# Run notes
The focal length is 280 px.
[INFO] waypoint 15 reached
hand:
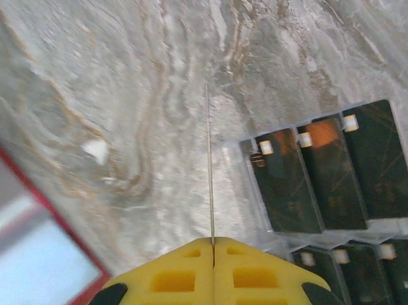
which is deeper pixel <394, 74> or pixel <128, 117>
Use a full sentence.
Of pixel <394, 74> and pixel <128, 117>, the one sitting further away is pixel <394, 74>.

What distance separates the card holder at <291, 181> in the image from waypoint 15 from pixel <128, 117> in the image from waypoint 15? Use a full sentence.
A string stretched from the card holder at <291, 181> in the image from waypoint 15 to pixel <128, 117> in the image from waypoint 15 would measure 0.145 m.

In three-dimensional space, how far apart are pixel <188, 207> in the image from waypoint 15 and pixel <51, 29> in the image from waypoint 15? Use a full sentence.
The vector from pixel <188, 207> in the image from waypoint 15 to pixel <51, 29> in the image from waypoint 15 has a length of 0.191 m.

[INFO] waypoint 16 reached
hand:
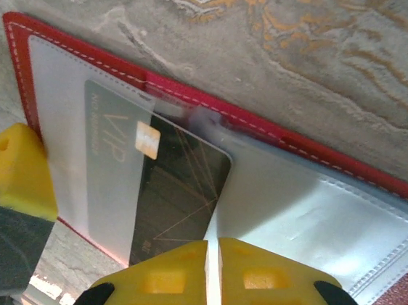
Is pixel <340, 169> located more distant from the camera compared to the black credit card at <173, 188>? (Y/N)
N

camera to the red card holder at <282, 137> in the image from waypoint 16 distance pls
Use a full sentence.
The camera's distance to the red card holder at <282, 137> in the image from waypoint 16 comes out to 0.077 m.

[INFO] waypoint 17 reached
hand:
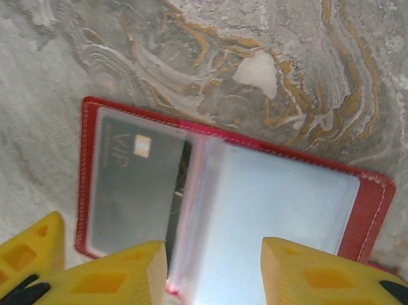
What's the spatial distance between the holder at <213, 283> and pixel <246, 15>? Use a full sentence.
A straight line from the holder at <213, 283> to pixel <246, 15> would be 0.139 m long.

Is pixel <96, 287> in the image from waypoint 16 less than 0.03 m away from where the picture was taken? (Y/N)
N

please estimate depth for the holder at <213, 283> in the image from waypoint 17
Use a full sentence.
From where the picture was taken, the holder at <213, 283> in the image from waypoint 17 is about 0.159 m away.

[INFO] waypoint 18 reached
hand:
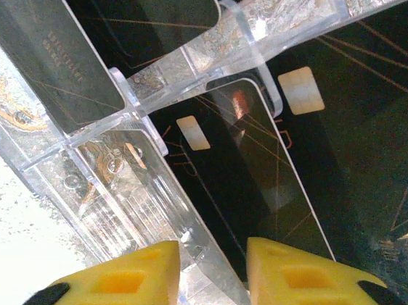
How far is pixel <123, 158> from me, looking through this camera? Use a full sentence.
From the viewpoint of this photo, pixel <123, 158> is 0.147 m away.

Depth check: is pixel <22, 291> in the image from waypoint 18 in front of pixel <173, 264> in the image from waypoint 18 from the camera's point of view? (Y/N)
N

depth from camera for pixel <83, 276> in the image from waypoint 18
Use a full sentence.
Pixel <83, 276> in the image from waypoint 18 sits 0.069 m from the camera.

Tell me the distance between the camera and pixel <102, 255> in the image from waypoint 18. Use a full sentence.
Looking through the camera, pixel <102, 255> in the image from waypoint 18 is about 0.154 m away.

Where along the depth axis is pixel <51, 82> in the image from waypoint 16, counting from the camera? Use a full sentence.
The depth of pixel <51, 82> in the image from waypoint 16 is 0.103 m.

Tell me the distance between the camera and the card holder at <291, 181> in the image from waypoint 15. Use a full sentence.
From the look of it, the card holder at <291, 181> in the image from waypoint 15 is 0.214 m from the camera.

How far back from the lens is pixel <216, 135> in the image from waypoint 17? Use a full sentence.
Pixel <216, 135> in the image from waypoint 17 appears at a camera distance of 0.140 m.

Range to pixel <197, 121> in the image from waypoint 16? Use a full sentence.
Pixel <197, 121> in the image from waypoint 16 sits 0.084 m from the camera.

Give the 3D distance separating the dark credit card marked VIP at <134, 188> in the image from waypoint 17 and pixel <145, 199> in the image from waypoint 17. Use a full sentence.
In the real scene, the dark credit card marked VIP at <134, 188> in the image from waypoint 17 and pixel <145, 199> in the image from waypoint 17 are separated by 0.010 m, point to point.

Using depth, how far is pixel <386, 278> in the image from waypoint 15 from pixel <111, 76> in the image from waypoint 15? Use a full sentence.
Pixel <386, 278> in the image from waypoint 15 and pixel <111, 76> in the image from waypoint 15 are 0.273 m apart.

